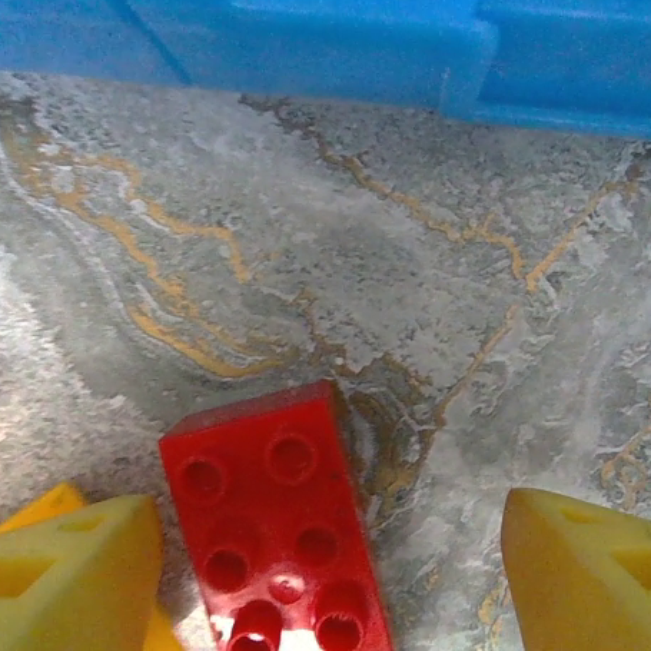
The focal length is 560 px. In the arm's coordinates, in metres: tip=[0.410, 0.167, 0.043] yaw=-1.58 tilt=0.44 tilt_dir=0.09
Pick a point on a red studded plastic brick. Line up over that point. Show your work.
Red studded plastic brick: at (275, 524)
Going straight down, the gripper lands at: (333, 514)
Offset right in the picture ≈ -0.011 m
Offset up in the picture ≈ -0.002 m
Picture right, in the arm's axes = (cos(yaw), sin(yaw)) = (cos(-1.58), sin(-1.58)) = (-0.009, -1.000)
Picture up, in the arm's axes = (-sin(yaw), cos(yaw)) = (1.000, -0.009)
Move = offset right × picture right + offset up × picture up = -0.011 × (-0.009, -1.000) + (-0.002) × (1.000, -0.009) = (-0.002, 0.011) m
Target = tip + move = (0.410, 0.167) + (-0.002, 0.011) = (0.408, 0.178) m
Distance to move = √((-0.002)² + 0.011²) = 0.011 m
Lined up already (within 0.02 m)? 0.011 < 0.02, so yes
